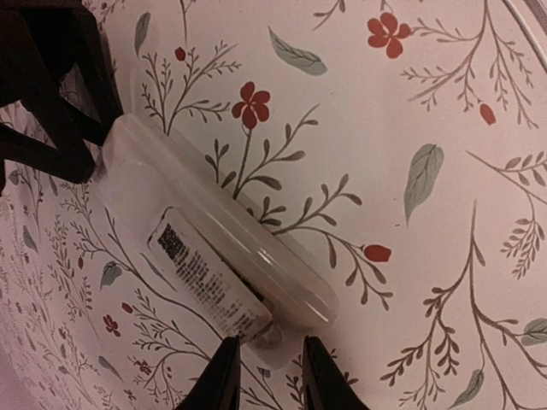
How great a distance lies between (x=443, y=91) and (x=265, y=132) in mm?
72

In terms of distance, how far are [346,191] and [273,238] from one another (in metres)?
0.034

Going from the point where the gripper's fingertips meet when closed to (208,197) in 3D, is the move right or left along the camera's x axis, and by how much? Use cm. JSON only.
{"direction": "left", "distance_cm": 2.3}

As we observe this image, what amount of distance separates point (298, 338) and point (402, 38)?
134mm

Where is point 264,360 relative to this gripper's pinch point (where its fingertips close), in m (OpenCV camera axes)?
(-0.004, 0.026, 0.037)

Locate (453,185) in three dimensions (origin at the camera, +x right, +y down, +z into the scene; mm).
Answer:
(68, -6, 95)

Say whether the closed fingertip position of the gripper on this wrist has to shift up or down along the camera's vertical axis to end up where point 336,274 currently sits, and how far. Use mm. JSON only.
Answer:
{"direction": "up", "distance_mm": 23}

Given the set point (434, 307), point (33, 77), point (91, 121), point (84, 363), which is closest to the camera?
point (33, 77)

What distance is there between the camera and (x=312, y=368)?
7.3 centimetres

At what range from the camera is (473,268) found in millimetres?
95

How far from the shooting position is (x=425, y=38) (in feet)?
0.295

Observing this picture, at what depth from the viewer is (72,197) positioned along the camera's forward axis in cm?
16.3

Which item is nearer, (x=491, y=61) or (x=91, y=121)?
(x=491, y=61)

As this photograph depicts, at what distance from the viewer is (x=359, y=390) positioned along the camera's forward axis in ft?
0.381

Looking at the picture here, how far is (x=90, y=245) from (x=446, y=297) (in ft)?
0.651

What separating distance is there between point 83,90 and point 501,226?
232 millimetres

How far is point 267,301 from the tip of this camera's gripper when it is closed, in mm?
19

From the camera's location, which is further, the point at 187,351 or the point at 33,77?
the point at 187,351

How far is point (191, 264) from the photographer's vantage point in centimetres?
10.3

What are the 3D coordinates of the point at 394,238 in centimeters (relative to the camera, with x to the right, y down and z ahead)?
(4.7, 1.5, 10.4)

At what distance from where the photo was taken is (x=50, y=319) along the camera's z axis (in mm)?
203

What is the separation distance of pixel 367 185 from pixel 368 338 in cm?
6.6

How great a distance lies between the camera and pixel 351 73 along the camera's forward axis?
102mm

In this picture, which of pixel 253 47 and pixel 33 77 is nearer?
pixel 33 77

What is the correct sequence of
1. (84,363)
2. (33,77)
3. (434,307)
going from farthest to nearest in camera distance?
(84,363) → (434,307) → (33,77)

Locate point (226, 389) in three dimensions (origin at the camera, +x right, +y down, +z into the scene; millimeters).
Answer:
(-12, 50, 66)

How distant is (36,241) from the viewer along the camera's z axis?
0.191 metres
